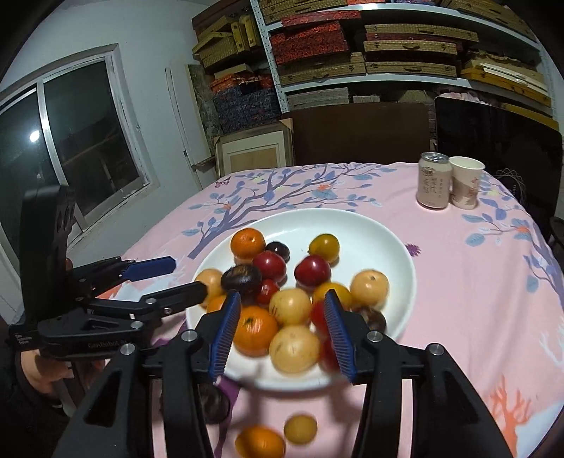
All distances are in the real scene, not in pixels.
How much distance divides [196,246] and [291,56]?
1.171m

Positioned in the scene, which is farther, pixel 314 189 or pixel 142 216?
pixel 142 216

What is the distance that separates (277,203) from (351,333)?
0.394 meters

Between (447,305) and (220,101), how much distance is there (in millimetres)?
1829

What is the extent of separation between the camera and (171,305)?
128 mm

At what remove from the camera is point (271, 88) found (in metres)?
1.210

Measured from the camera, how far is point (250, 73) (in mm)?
1373

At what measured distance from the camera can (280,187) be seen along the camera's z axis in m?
0.522

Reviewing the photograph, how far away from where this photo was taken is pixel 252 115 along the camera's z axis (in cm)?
138.4

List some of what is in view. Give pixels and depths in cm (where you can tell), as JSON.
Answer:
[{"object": "pink drink can", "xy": [433, 180], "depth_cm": 28.8}, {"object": "small yellow fruit", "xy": [300, 428]}, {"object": "paper cup", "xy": [465, 182], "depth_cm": 26.4}, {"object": "white plate", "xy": [381, 232], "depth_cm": 25.4}]

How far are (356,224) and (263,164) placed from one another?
3.964 feet

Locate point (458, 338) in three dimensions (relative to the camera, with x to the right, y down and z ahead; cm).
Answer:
(16.7, 9.4, 14.1)

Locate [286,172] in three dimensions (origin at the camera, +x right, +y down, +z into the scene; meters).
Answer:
(0.009, -0.190, 0.587)

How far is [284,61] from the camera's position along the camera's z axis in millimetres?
926

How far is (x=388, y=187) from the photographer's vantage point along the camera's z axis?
1.321 feet

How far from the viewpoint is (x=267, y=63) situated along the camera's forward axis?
1406mm

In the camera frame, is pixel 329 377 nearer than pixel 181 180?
Yes

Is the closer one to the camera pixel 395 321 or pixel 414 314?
pixel 395 321
